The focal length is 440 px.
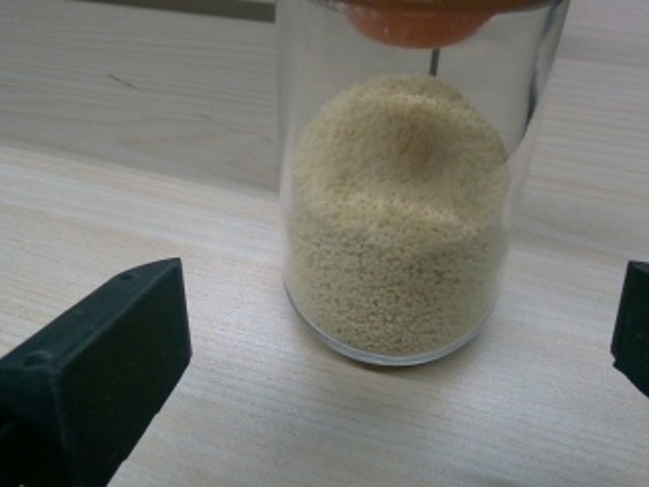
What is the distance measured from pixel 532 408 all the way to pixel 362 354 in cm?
3.0

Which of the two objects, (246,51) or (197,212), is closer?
(197,212)

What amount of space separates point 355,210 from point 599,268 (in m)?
0.064

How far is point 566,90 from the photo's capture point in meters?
0.141

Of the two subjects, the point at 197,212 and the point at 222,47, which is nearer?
the point at 197,212

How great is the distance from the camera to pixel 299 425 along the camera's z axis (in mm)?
71

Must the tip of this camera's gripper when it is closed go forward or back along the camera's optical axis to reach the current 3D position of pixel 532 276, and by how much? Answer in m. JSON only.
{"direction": "back", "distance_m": 0.022}

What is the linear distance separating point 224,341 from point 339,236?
0.035 meters

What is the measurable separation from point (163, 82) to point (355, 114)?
120mm

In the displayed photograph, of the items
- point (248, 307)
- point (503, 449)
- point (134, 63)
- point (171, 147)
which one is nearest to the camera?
point (503, 449)

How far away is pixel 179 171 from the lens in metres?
0.117

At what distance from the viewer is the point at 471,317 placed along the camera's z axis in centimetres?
7.1

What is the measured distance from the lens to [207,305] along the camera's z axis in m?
0.088

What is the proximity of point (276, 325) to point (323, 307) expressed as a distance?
1.6 centimetres

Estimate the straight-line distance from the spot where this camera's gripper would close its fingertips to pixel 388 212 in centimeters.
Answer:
5.7

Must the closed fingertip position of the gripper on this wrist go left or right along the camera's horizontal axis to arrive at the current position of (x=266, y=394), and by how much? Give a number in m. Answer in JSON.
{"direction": "left", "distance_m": 0.027}

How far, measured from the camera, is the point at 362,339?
0.233 feet

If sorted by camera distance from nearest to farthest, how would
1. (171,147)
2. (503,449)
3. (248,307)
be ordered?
(503,449)
(248,307)
(171,147)

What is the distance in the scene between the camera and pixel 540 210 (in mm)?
102

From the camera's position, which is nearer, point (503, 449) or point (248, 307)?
point (503, 449)

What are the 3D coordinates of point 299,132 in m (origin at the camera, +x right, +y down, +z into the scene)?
(-0.003, -0.014, 0.057)

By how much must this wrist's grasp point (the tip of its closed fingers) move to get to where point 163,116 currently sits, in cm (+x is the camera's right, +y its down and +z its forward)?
(-6.5, -4.4, 2.4)

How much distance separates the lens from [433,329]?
6.8 cm

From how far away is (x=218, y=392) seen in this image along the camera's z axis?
0.248ft

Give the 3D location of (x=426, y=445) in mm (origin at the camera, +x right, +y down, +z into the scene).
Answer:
(16, 32, 68)

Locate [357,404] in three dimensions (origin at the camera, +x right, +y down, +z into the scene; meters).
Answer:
(0.006, 0.027, 0.073)

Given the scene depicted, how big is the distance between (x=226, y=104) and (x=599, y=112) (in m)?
0.117
